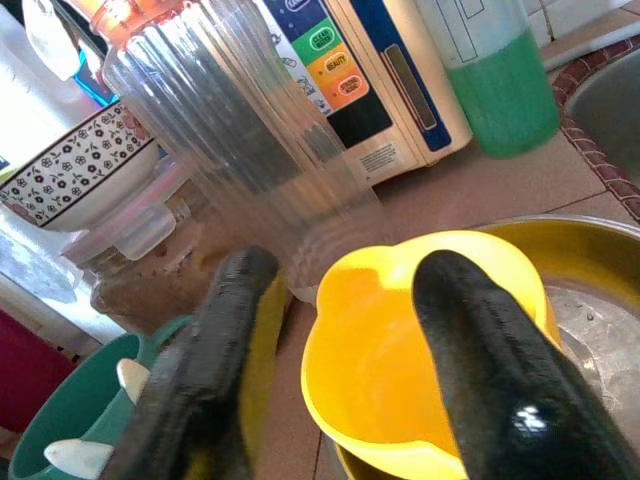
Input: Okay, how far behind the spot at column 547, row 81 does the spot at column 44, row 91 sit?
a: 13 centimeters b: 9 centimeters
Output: b
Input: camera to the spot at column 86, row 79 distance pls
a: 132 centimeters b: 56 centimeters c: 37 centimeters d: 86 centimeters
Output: c
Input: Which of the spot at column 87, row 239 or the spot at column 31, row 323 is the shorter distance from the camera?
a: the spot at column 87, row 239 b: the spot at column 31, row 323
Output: a
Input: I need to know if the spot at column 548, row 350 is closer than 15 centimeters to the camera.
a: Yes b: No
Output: a
